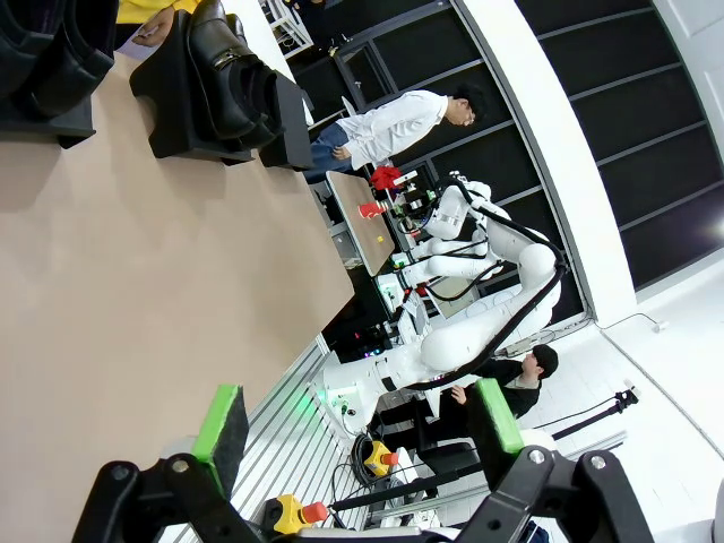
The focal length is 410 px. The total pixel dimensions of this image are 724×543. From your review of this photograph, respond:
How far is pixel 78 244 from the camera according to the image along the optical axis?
0.352 metres

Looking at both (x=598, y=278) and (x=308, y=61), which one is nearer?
(x=598, y=278)

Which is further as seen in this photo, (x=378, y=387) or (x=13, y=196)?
(x=378, y=387)

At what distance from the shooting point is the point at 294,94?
3.353 feet

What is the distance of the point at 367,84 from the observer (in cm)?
416.4

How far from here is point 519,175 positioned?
155.35 inches

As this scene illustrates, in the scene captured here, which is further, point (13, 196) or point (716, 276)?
point (716, 276)

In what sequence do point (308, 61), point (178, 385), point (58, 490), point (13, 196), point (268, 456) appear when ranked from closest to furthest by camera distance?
point (58, 490), point (13, 196), point (178, 385), point (268, 456), point (308, 61)

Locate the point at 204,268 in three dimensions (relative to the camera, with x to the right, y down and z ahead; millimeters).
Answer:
(-227, -13, 565)

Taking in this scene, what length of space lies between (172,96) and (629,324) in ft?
13.924

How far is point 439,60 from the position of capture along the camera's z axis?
12.754 feet

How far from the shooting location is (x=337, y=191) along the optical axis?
82.11 inches

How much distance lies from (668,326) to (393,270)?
9.064ft

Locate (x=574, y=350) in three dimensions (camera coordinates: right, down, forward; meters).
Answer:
(2.095, 0.713, 3.633)

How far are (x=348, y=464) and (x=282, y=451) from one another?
0.980ft

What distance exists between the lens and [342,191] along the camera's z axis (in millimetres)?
2150

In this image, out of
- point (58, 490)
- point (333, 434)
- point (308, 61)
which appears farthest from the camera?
point (308, 61)

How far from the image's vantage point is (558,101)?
346.3 centimetres

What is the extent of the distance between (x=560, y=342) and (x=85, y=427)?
4.364m

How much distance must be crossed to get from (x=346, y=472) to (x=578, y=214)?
11.907ft

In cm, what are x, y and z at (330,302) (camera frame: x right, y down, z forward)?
(-7.5, 6.1, 100.8)

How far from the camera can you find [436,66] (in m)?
3.917

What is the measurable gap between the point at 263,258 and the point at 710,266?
4.829 m
